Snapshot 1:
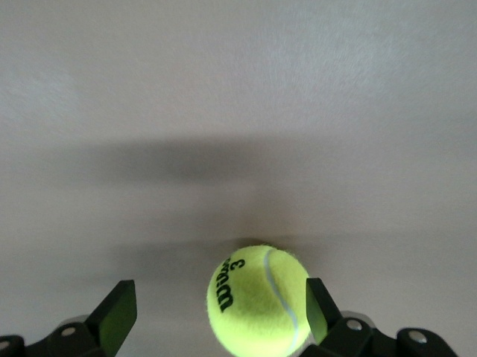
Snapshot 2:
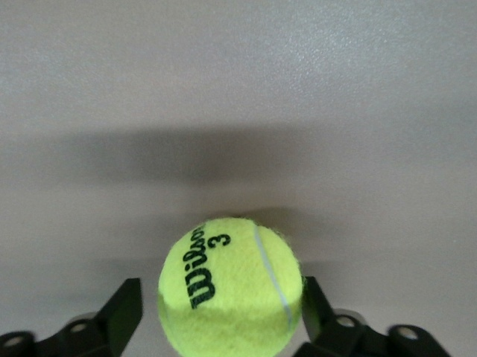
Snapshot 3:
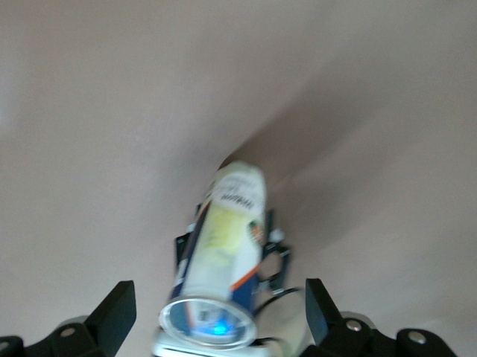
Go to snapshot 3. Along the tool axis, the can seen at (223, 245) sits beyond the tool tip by 91 mm.
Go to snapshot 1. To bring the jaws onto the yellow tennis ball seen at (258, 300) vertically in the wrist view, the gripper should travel 4 mm down.
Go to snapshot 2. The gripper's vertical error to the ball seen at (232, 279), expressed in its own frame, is 28 mm up.
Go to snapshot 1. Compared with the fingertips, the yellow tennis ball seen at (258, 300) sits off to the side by 21 mm right.
